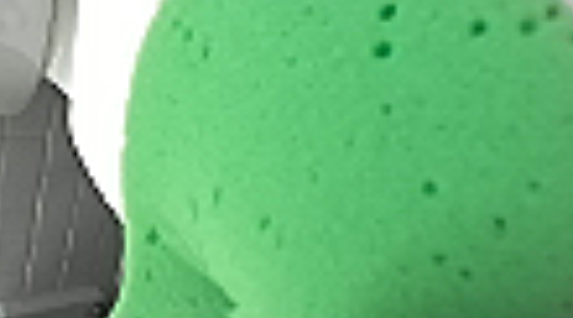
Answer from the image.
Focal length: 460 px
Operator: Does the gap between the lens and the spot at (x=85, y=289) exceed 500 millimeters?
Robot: yes
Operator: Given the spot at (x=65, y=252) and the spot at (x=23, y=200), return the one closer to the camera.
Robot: the spot at (x=23, y=200)
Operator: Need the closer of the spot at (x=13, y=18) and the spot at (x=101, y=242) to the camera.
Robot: the spot at (x=13, y=18)
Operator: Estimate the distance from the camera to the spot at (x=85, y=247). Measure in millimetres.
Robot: approx. 1001 millimeters
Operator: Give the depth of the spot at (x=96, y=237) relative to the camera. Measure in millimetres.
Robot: approx. 1003 millimeters
